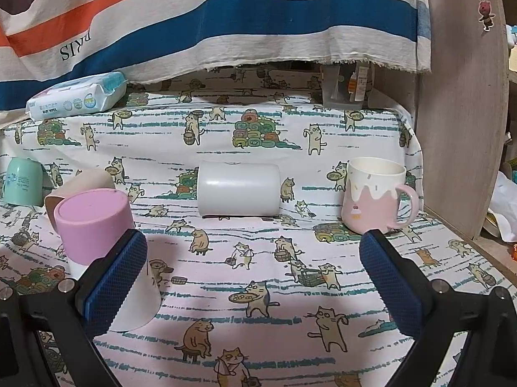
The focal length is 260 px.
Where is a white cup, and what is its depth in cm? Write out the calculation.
Position in the image: (229, 188)
Edges: (197, 189), (279, 189)
Apparent size = 279 − 197 = 82 px
Real size ≈ 10.9 cm
Distance = focal length × real size ÷ apparent size = 260 × 10.9 ÷ 82 = 34.6 cm
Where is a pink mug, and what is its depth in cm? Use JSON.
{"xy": [375, 181], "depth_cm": 28.8}
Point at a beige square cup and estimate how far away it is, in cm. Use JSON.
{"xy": [90, 179], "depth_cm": 31.0}
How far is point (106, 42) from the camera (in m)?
0.414
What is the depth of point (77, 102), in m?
0.367
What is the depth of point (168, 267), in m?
0.253
